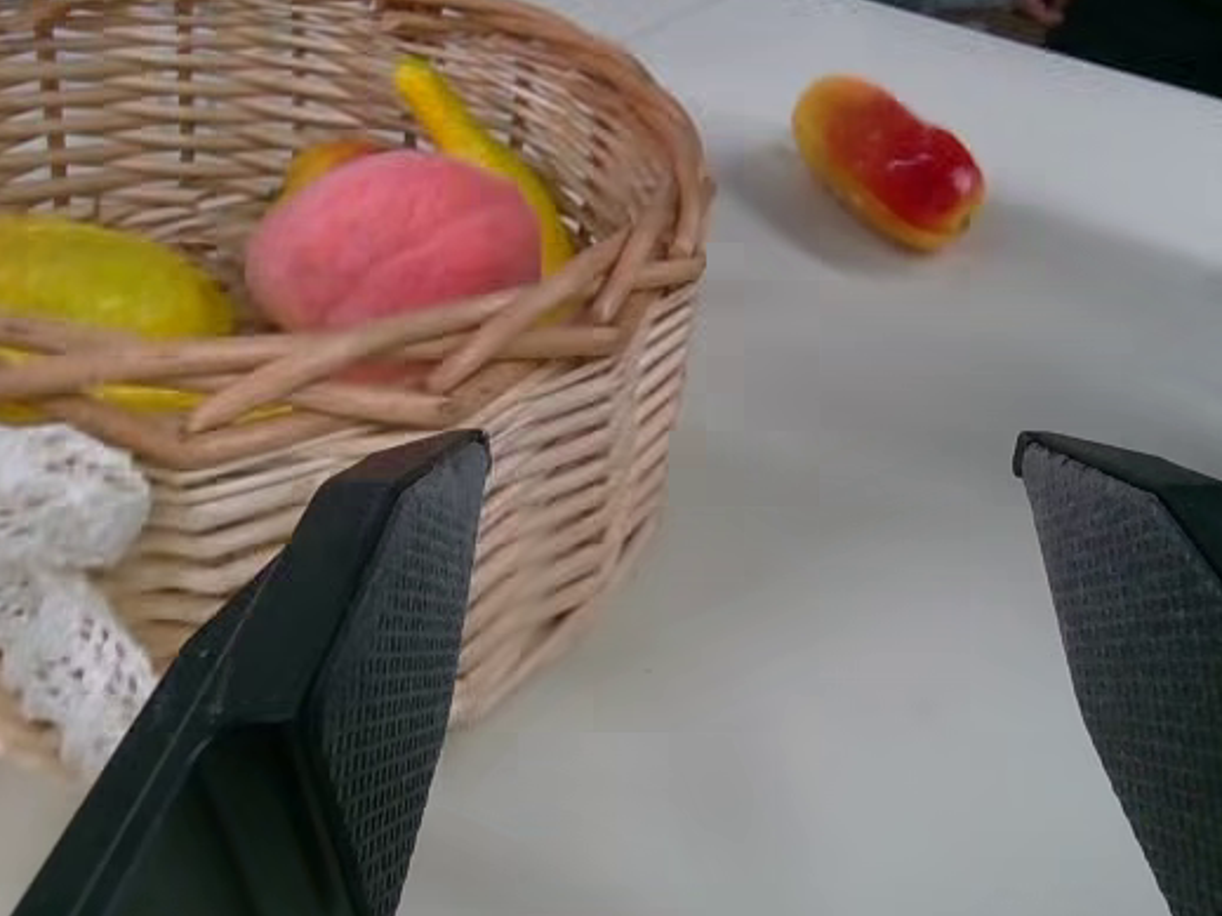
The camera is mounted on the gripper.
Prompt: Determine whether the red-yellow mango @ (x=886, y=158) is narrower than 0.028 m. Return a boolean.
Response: false

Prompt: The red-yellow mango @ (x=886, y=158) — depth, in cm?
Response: 37.4

